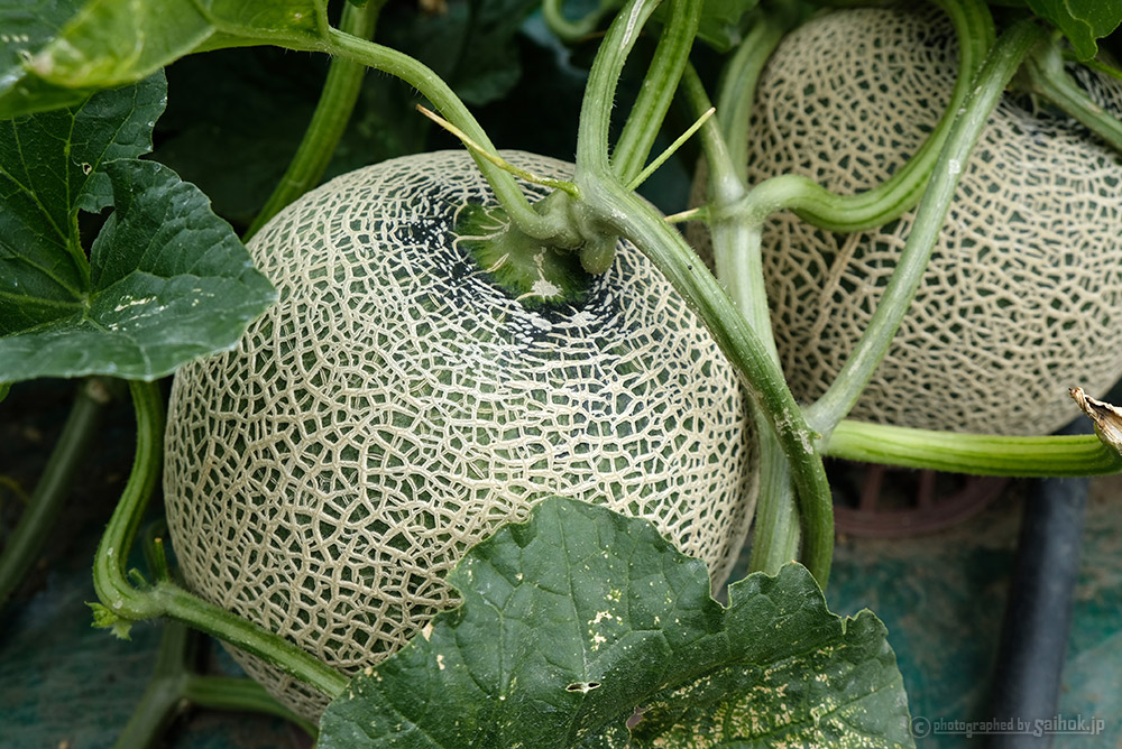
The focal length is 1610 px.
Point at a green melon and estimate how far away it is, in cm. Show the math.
Pixel: (430, 417)
Opposite edges: (165, 484), (717, 350)
Apparent size = sqrt((717 - 165)^2 + (484 - 350)^2) = 568 px
Actual size ≈ 13.7 cm
Depth = focal length * actual size / apparent size = 1610 * 13.7 / 568 = 38.8 cm
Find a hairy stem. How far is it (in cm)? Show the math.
Pixel: (925, 227)
Opposite edges: (827, 432), (1026, 21)
Apparent size = sqrt((1026 - 827)^2 + (432 - 21)^2) = 457 px
Actual size ≈ 12.1 cm
Depth = focal length * actual size / apparent size = 1610 * 12.1 / 457 = 42.6 cm
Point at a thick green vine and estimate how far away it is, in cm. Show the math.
Pixel: (165, 591)
Opposite edges: (129, 382), (333, 696)
Apparent size = sqrt((333 - 129)^2 + (696 - 382)^2) = 374 px
Actual size ≈ 9.2 cm
Depth = focal length * actual size / apparent size = 1610 * 9.2 / 374 = 39.6 cm
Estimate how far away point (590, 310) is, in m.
0.40
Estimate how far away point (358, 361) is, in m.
0.38
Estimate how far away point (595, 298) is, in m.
0.40
